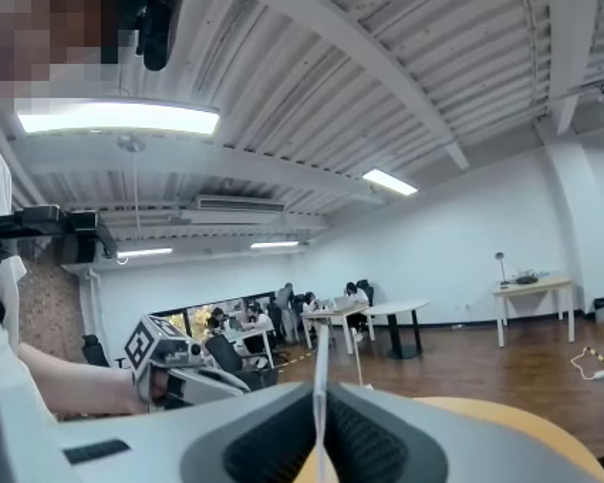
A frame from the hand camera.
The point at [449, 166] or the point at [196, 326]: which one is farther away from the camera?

The point at [196, 326]

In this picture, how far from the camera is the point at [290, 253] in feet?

Approx. 21.2 ft

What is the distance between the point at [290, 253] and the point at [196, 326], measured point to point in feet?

Approx. 10.9 ft

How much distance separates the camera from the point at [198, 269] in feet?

Approx. 17.0 ft

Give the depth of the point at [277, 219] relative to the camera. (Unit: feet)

Approx. 15.7 ft

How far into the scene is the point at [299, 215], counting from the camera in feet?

Approx. 16.8 ft

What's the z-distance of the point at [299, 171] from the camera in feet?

Approx. 9.8 ft

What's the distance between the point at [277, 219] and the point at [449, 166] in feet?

Approx. 11.8 ft

